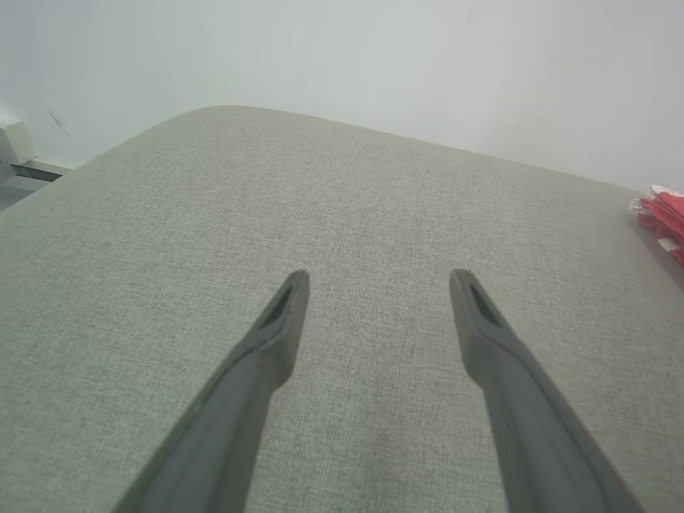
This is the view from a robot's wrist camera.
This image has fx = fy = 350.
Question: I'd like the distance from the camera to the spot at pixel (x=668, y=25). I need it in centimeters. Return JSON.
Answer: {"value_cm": 43}

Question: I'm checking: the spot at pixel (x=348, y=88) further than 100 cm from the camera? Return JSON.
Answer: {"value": false}

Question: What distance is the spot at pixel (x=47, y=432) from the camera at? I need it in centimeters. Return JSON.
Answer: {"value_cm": 16}

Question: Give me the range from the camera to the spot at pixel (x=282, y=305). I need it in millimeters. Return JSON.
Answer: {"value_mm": 95}

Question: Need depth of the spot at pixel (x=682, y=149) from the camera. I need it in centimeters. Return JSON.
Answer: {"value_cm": 50}

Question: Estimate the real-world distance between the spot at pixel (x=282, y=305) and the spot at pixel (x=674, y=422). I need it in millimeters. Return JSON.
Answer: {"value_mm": 222}

